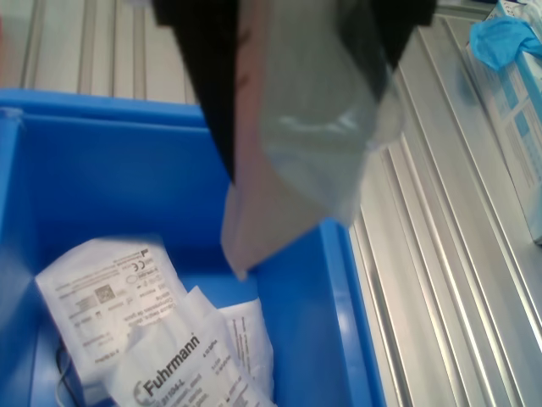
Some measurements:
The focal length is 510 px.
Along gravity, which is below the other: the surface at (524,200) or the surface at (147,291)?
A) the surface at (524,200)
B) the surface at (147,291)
A
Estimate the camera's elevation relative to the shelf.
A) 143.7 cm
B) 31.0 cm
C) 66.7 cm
B
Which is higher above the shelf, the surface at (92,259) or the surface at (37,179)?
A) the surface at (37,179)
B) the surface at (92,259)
A
